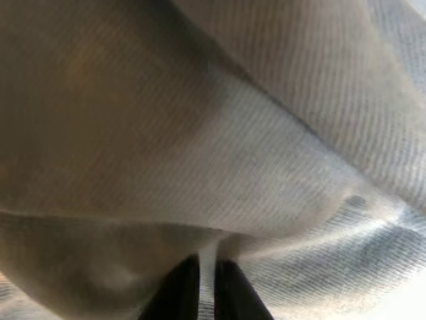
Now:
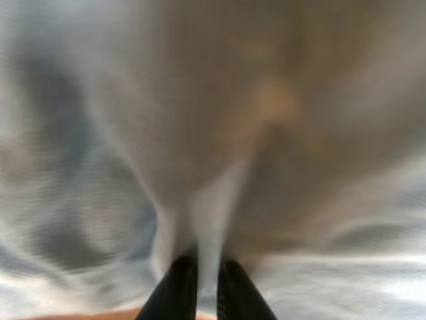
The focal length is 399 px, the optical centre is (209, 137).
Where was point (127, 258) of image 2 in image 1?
out of view
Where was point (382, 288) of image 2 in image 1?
out of view
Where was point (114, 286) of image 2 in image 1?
out of view
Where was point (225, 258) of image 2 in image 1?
on the gripper
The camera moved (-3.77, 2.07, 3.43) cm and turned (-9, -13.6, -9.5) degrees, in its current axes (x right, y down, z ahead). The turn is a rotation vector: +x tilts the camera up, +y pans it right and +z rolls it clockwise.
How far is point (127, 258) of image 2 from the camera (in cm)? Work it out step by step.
In image 1: out of view, so can't triangulate
Depth ≈ 11.4 cm
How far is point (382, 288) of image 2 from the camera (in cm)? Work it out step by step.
In image 1: out of view, so can't triangulate
Depth ≈ 10.1 cm
